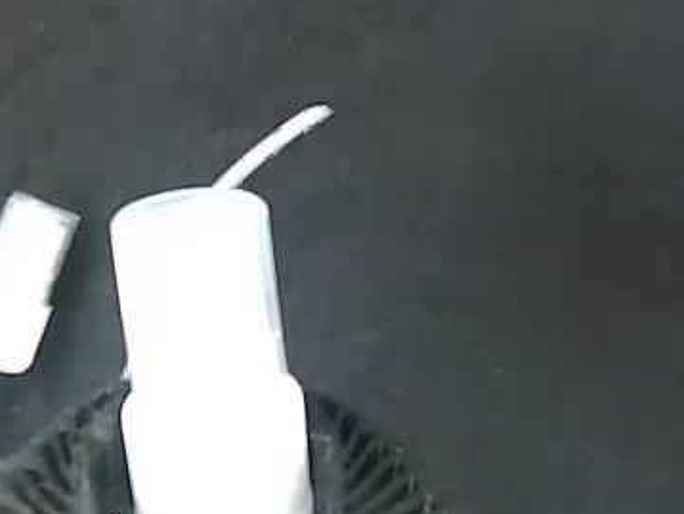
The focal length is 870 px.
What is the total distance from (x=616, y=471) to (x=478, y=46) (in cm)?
11.1

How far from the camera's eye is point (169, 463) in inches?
4.43

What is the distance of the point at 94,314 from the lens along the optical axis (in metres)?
0.214

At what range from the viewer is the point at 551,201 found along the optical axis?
21.9cm

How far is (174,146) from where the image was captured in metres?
0.212

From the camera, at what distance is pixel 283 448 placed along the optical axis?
0.116m

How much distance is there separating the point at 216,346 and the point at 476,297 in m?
0.118

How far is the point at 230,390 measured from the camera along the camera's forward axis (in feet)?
0.368

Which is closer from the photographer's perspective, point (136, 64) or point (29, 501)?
point (29, 501)

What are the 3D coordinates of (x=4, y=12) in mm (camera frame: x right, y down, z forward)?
(-82, -59, 207)

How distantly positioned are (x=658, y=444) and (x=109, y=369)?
139mm

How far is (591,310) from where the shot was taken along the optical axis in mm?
221

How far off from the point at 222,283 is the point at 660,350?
14.6 centimetres

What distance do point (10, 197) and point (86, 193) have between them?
0.019 metres

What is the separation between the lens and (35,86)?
0.209m

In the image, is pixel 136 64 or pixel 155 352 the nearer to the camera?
pixel 155 352

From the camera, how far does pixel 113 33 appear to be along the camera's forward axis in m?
0.210

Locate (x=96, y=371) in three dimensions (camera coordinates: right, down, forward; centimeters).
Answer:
(-6.2, 2.9, 21.5)

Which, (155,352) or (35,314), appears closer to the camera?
(155,352)

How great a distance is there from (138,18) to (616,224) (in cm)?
12.6

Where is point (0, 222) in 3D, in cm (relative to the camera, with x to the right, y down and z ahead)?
(-8.1, -0.8, 20.1)
